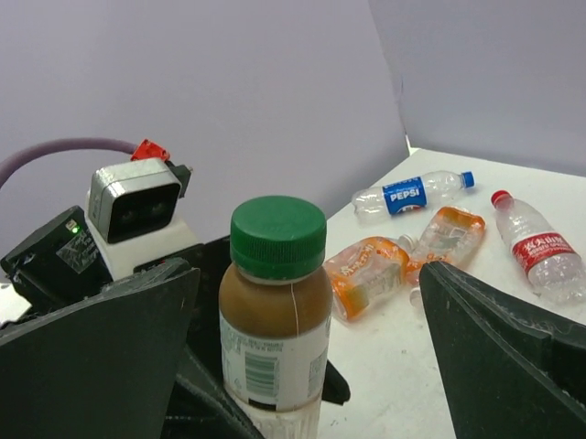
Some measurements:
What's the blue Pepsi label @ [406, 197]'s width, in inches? 2.8 in.
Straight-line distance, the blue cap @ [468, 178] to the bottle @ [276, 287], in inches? 26.3 in.
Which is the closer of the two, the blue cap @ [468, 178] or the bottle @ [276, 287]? The bottle.
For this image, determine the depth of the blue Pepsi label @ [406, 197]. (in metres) 0.760 m.
